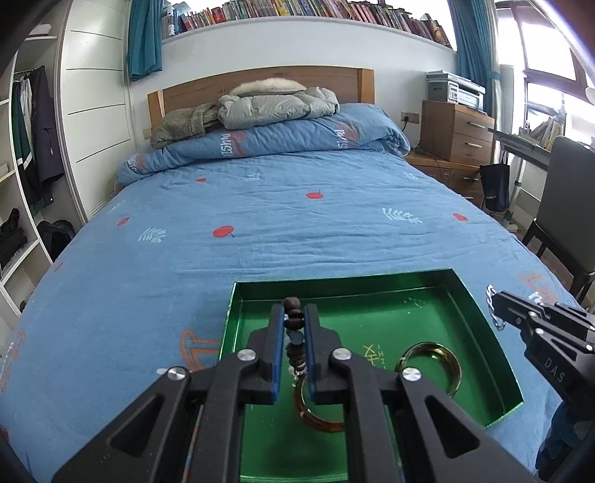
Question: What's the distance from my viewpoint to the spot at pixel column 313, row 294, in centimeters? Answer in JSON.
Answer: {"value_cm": 28.3}

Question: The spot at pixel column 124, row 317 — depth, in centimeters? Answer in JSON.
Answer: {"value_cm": 26.2}

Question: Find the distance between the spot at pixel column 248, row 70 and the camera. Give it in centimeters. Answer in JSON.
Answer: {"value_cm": 112.0}

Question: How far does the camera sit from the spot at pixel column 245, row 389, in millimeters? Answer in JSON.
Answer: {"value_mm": 60}

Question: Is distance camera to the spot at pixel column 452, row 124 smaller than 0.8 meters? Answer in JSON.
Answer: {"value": false}

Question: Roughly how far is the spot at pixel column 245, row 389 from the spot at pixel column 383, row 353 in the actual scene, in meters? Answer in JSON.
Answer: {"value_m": 0.205}

